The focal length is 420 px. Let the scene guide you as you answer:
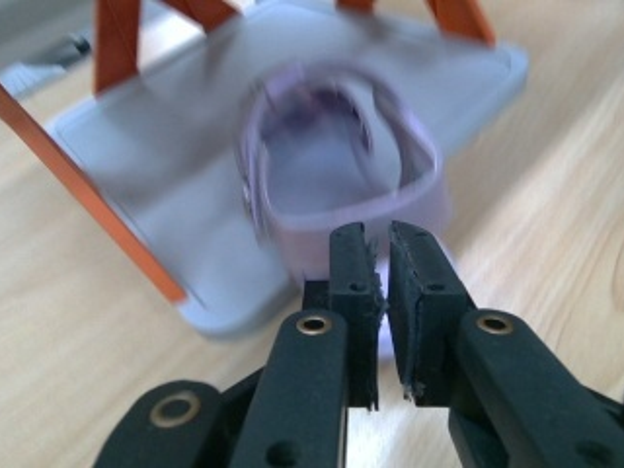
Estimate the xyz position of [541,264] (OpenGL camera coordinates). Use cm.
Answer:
(9.6, -1.3, -17.1)

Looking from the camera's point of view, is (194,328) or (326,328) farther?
(194,328)

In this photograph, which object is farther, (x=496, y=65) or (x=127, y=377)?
(x=496, y=65)

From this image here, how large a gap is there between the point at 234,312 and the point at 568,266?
0.14 m

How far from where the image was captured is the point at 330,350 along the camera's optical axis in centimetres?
6.3

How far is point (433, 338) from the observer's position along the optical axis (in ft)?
0.24

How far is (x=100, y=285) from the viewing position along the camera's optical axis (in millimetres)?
225

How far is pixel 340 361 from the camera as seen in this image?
0.06 m

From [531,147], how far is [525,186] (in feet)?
0.10

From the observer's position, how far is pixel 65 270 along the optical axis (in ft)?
0.78

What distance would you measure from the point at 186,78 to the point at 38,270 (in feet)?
0.56

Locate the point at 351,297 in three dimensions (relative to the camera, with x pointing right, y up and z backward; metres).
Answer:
(0.007, -0.011, -0.073)

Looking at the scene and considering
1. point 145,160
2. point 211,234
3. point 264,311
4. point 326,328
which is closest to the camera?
point 326,328

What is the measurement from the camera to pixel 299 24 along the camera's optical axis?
0.34 m

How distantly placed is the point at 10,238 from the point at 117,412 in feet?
0.51

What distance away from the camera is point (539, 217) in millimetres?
186

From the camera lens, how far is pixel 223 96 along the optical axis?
298mm

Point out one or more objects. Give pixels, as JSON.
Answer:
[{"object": "cup", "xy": [344, 176]}]
